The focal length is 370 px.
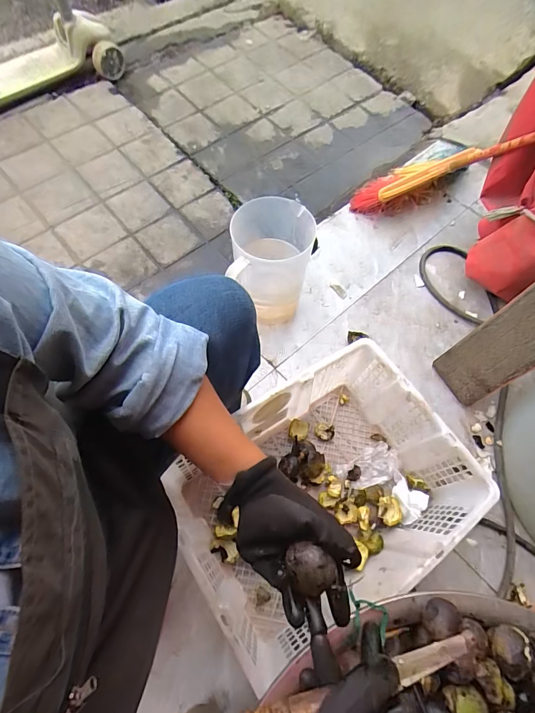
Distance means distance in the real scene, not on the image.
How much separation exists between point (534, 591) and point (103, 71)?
6.246 ft

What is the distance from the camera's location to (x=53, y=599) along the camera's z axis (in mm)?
194

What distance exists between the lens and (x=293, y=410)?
2.475 ft

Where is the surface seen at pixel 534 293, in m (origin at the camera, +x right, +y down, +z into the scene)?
(0.464, -0.110, 0.646)

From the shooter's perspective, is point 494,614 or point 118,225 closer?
point 494,614

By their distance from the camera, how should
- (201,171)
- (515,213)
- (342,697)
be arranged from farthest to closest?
1. (201,171)
2. (515,213)
3. (342,697)

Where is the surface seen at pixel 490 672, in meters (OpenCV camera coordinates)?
(0.270, 0.383, 0.449)

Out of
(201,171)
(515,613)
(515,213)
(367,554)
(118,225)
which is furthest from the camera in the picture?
(201,171)

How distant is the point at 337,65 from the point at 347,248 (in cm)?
90.0

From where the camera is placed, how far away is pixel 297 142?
1.238 m

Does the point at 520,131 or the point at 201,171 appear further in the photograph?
the point at 201,171

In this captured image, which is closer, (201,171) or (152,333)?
(152,333)

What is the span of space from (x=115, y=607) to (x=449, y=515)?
1.783 feet

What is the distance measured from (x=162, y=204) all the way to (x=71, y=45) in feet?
2.414

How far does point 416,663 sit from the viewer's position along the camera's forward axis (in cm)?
31.0

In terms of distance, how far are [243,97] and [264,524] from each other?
1493 mm

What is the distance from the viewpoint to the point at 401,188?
1.017 m

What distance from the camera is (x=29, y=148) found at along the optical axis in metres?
1.158

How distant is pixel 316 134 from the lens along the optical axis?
49.52 inches

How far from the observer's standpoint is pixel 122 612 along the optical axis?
388 mm

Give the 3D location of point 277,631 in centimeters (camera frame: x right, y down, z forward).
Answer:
(1.7, 46.3, 62.5)

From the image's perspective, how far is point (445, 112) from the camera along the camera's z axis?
1337 millimetres

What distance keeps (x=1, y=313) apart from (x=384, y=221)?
3.466 ft
